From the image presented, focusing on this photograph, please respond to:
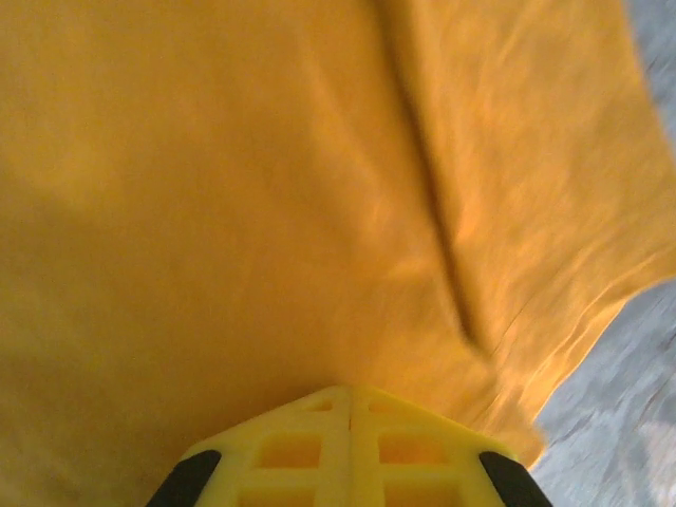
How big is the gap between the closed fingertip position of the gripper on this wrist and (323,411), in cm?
1.7

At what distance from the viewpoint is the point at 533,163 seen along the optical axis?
139 mm

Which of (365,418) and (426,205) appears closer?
(365,418)

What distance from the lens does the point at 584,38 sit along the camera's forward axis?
149mm

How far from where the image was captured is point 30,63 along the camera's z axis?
73 millimetres

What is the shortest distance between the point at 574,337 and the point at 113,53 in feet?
0.527

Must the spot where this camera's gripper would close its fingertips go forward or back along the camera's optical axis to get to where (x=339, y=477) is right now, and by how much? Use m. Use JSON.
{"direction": "back", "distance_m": 0.036}

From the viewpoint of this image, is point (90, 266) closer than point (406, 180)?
Yes

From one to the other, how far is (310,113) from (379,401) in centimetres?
6.6

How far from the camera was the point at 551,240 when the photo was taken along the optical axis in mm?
144

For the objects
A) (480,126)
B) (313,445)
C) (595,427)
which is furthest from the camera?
(595,427)

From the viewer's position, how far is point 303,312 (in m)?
0.101

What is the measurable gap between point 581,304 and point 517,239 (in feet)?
0.133

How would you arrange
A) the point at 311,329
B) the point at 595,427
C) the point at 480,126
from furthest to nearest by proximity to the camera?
the point at 595,427 > the point at 480,126 > the point at 311,329

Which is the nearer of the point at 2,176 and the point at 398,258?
the point at 2,176

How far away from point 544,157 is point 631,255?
57 mm

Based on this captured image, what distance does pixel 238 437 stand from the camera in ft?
0.221

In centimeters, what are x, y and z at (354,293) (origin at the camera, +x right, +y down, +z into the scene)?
(0.3, 1.0, 10.7)

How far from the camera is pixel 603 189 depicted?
0.507 ft

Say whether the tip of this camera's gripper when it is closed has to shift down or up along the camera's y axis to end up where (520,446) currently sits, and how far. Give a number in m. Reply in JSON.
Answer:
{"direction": "down", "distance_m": 0.028}

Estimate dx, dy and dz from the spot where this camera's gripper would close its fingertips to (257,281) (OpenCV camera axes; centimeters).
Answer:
(-2.1, -2.9, 0.4)

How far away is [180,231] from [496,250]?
0.092 metres

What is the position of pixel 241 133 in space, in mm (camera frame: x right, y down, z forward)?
(-23, -27, 92)

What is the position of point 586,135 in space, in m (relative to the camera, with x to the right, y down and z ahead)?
(0.089, -0.044, 0.151)

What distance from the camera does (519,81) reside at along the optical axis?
0.440ft

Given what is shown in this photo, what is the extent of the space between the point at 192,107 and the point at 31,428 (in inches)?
2.75

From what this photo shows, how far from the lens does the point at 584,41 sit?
149 mm
